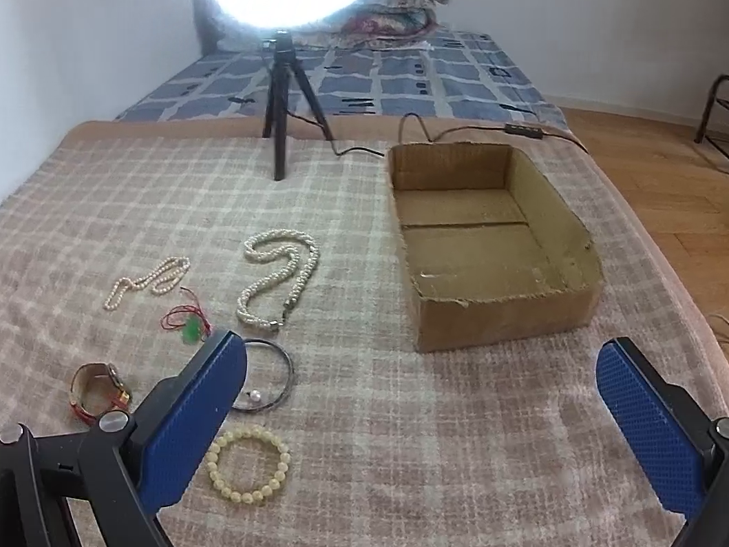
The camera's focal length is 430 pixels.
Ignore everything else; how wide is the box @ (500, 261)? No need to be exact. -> 19cm
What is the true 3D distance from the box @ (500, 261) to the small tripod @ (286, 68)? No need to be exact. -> 38cm
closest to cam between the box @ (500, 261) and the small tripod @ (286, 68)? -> The box
